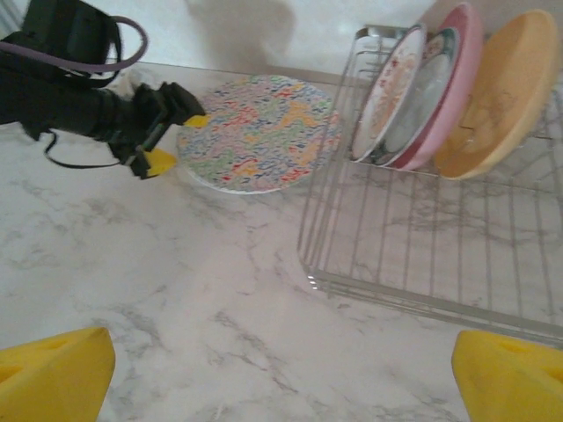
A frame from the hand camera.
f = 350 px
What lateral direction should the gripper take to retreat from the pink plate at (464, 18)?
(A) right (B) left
B
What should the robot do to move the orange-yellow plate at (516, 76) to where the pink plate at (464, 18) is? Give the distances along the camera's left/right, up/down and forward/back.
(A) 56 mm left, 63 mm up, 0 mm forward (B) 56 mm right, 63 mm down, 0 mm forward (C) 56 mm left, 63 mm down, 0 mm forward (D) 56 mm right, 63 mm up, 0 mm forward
A
